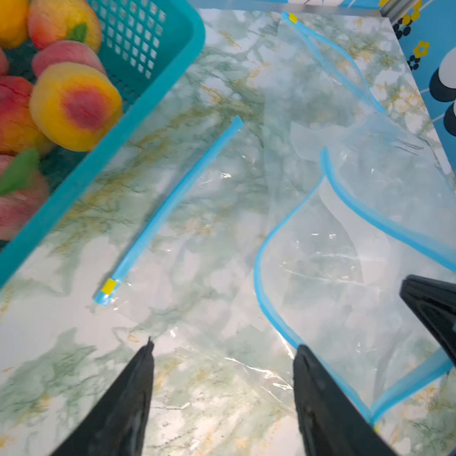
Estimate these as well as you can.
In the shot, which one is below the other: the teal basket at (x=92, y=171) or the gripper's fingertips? the gripper's fingertips
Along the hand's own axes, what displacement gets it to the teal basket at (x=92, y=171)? left by 94 millimetres, up by 30 millimetres, forward by 119 millimetres
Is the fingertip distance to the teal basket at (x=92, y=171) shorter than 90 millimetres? no
